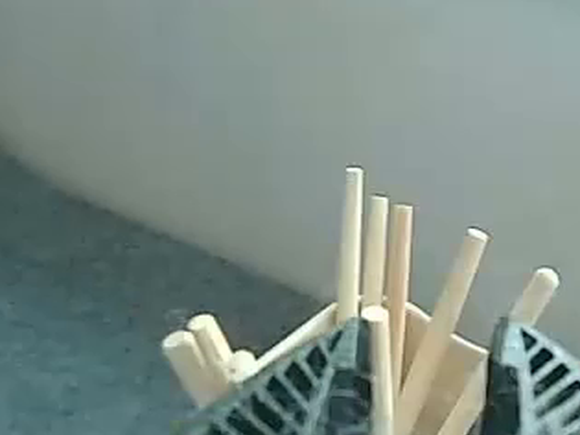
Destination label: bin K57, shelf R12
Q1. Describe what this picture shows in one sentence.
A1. Several pale wooden sticks stand at different angles in a light-coloured container behind dark, ribbed gripper fingers, with a plain greyish surface in the background.

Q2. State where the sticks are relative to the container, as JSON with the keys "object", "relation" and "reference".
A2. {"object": "sticks", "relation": "in", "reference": "container"}

Q3. how far away is the spot at (487, 174) from the camera in this shot
Answer in m.
A3. 0.418

Q4. the pale wall located at (371, 19) further from lens than the upright chopsticks located at (396, 260)
Yes or no?
A4. yes

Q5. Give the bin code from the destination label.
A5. K57

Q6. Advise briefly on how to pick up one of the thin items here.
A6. Grip one gently and lift along its length.

